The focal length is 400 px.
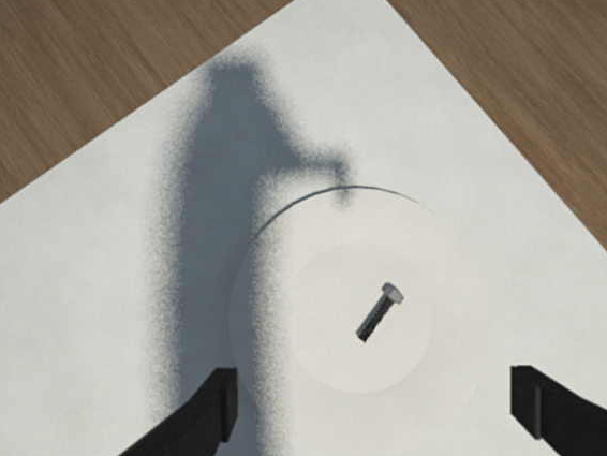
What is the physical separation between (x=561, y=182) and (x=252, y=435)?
1200 mm

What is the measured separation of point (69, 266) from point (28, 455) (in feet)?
0.621

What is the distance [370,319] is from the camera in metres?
0.423

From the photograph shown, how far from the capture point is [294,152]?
452 millimetres

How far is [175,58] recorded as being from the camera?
1.272m

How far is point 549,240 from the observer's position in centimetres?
43.4

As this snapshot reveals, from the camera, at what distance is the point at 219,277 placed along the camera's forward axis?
43.6 cm

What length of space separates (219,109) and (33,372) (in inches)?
13.34

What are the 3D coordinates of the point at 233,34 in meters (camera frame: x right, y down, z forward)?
(-0.225, -0.619, 1.279)

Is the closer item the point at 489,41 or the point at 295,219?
the point at 295,219

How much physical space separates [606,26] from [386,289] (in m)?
1.429

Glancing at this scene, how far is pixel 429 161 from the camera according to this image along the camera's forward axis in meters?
0.447

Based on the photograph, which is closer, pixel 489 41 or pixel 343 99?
pixel 343 99

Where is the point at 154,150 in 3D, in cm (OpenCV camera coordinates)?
(-16.7, -8.7, 45.5)

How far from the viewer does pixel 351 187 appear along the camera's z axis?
1.461 ft

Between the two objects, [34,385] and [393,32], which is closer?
[34,385]

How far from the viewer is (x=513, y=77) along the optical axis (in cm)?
124.4

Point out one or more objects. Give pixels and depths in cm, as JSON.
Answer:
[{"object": "bolt", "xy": [381, 312], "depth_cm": 41.1}]
